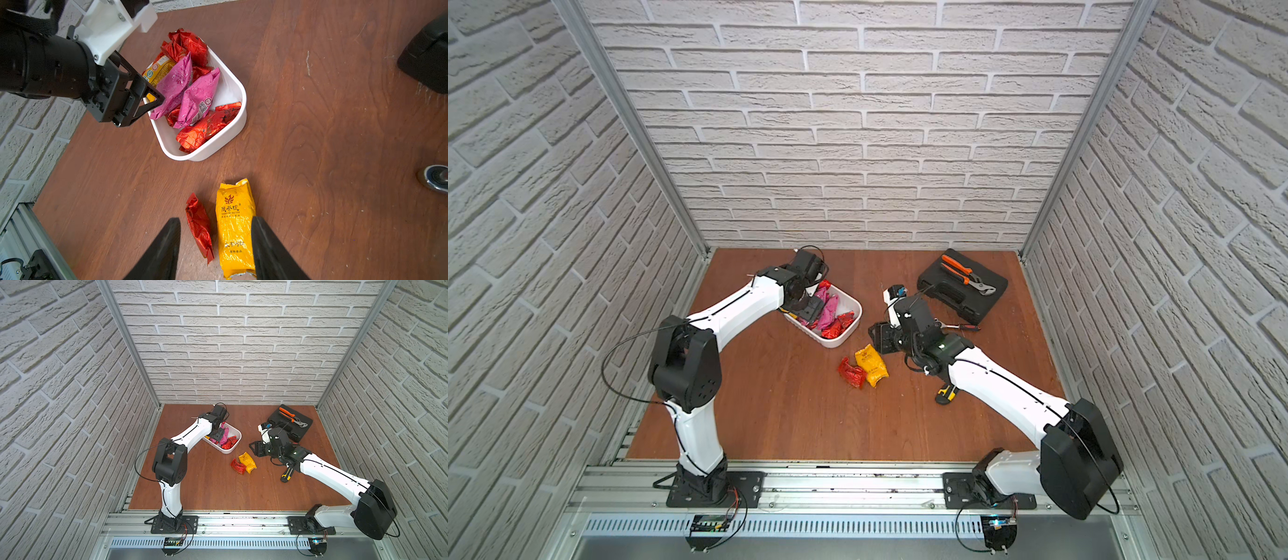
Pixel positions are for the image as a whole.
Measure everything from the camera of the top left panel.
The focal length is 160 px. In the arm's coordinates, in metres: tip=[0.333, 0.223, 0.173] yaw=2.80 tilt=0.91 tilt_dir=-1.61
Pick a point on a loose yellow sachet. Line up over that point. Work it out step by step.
Loose yellow sachet: at (234, 225)
Going straight down, the gripper lands at: (256, 216)
Offset right in the picture ~ -0.025 m
Offset up in the picture ~ -0.009 m
Picture right, in the arm's axes = (cos(yaw), sin(yaw)) = (cos(2.80), sin(2.80)) = (-0.942, 0.335)
Picture up, in the arm's axes = (-sin(yaw), cos(yaw)) = (-0.335, -0.942)
Move = offset right * picture right + offset up * picture up = -0.025 * (-0.942, 0.335) + (-0.009) * (-0.335, -0.942) = (0.027, 0.000) m
Target = tip + move = (0.333, 0.223) + (0.027, 0.000) = (0.360, 0.223) m
Distance to move = sqrt(0.027**2 + 0.000**2) = 0.027 m
Lined up already (within 0.02 m)? 0.027 >= 0.02, so no
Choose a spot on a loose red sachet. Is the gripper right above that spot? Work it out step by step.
Loose red sachet: at (200, 228)
Going straight down, the gripper lands at: (256, 216)
Offset right in the picture ~ -0.071 m
Offset up in the picture ~ -0.013 m
Picture right, in the arm's axes = (cos(yaw), sin(yaw)) = (cos(2.80), sin(2.80)) = (-0.942, 0.335)
Picture up, in the arm's axes = (-sin(yaw), cos(yaw)) = (-0.335, -0.942)
Move = offset right * picture right + offset up * picture up = -0.071 * (-0.942, 0.335) + (-0.013) * (-0.335, -0.942) = (0.071, -0.012) m
Target = tip + move = (0.333, 0.223) + (0.071, -0.012) = (0.404, 0.211) m
Distance to move = sqrt(0.071**2 + (-0.012)**2) = 0.072 m
Lined up (within 0.02 m)? 0.072 >= 0.02, so no
